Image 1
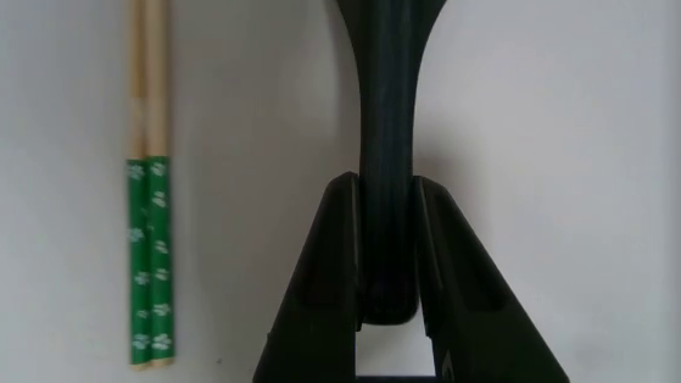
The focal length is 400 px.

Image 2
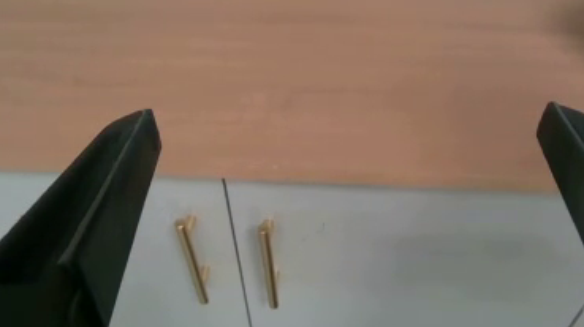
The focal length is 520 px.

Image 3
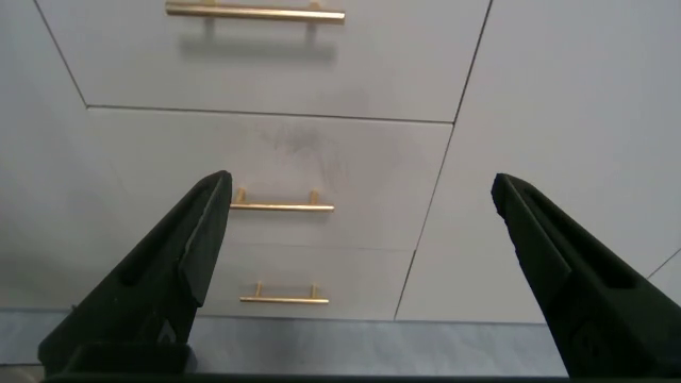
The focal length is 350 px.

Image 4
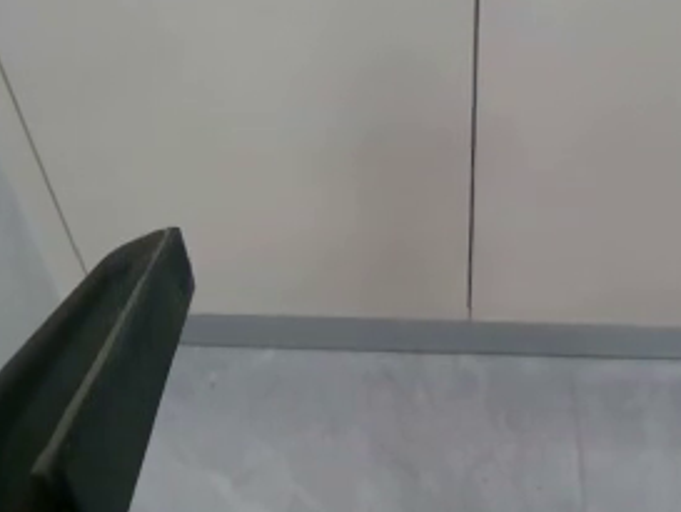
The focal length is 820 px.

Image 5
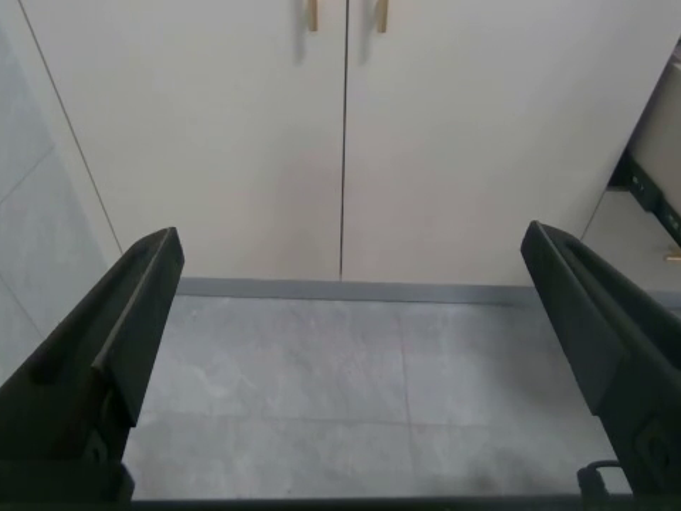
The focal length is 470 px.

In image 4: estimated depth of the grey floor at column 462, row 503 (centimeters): 87.0
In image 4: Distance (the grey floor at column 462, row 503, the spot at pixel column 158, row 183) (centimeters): 46.1
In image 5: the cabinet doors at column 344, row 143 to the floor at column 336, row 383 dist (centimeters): 45.8
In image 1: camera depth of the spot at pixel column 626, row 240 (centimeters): 16.0
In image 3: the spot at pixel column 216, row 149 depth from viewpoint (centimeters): 42.0
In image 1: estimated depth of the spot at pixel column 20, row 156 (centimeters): 15.7
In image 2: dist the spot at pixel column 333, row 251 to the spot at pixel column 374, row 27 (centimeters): 27.2
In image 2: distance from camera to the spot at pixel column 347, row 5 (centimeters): 66.1
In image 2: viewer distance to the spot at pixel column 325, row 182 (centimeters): 45.9
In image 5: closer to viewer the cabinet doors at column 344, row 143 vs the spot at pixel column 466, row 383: cabinet doors at column 344, row 143
